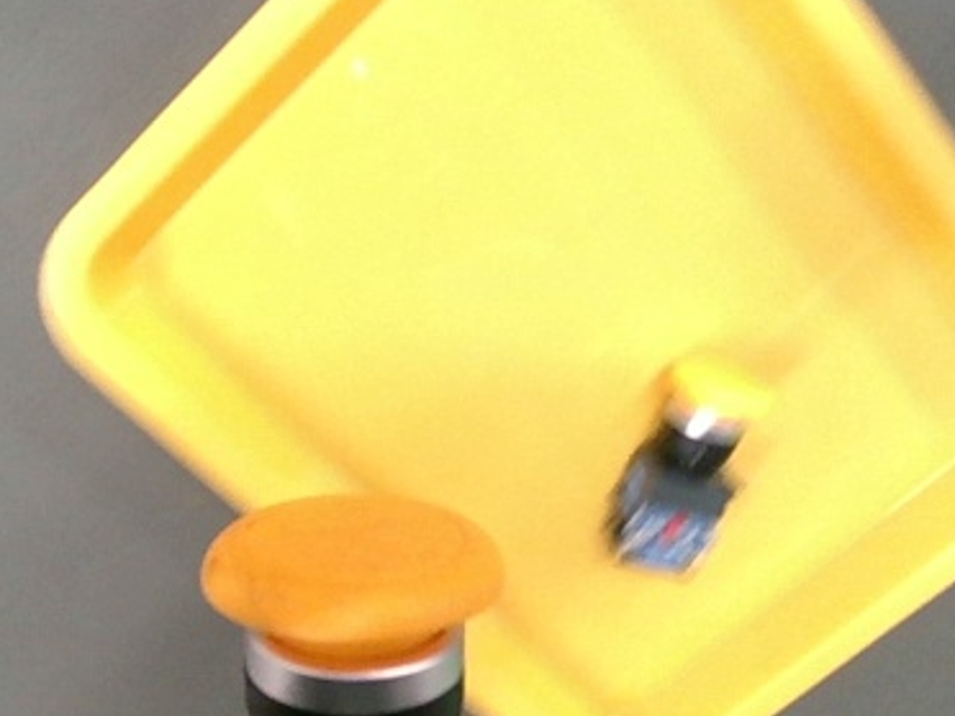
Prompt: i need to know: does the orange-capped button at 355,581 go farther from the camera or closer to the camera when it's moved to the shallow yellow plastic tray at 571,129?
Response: farther

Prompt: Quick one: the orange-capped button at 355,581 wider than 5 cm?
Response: no

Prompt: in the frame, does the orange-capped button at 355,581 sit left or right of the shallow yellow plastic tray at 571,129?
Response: left

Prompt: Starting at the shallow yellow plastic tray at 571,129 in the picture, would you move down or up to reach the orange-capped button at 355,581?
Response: down

